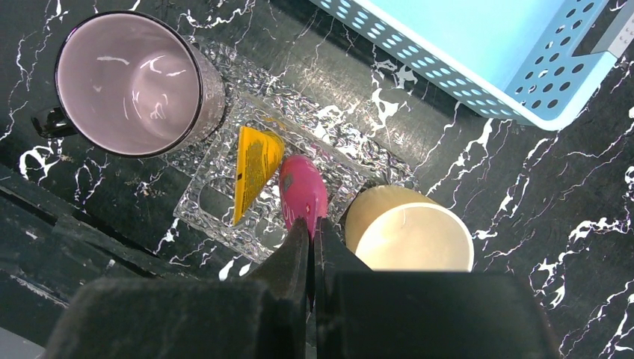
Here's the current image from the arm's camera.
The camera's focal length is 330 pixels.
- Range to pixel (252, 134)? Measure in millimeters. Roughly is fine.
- 166 millimetres.
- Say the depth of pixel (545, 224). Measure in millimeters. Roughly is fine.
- 330 millimetres.
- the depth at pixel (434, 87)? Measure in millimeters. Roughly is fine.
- 298 millimetres.
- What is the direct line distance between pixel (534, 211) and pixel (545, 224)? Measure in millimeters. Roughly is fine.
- 20 millimetres.
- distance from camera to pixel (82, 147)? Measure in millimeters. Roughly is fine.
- 291 millimetres.
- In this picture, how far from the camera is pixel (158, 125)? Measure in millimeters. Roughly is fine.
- 275 millimetres.
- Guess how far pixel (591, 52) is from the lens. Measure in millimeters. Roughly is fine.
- 230 millimetres.
